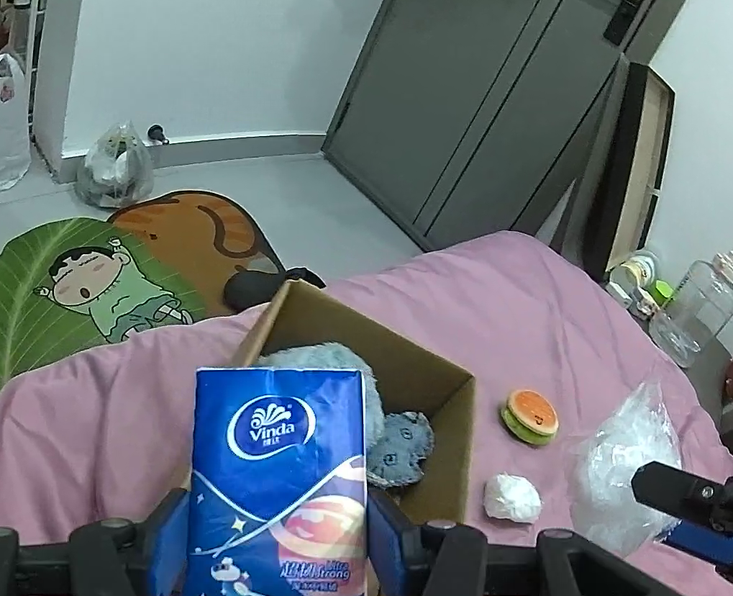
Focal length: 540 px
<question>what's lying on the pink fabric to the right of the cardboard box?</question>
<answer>A round orange-and-green item, a crumpled white wad and a bunched-up piece of clear plastic.</answer>
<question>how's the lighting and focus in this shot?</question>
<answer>Evenly lit, slightly soft focus</answer>
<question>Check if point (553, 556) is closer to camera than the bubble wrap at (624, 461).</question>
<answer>Yep.</answer>
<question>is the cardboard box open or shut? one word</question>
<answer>Open</answer>
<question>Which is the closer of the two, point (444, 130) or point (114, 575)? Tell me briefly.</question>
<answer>Point (114, 575) sits closer.</answer>
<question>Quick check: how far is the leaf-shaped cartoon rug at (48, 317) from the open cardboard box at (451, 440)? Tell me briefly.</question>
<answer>Just about 828 mm.</answer>
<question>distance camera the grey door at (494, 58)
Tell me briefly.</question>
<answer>1317 mm, roughly.</answer>
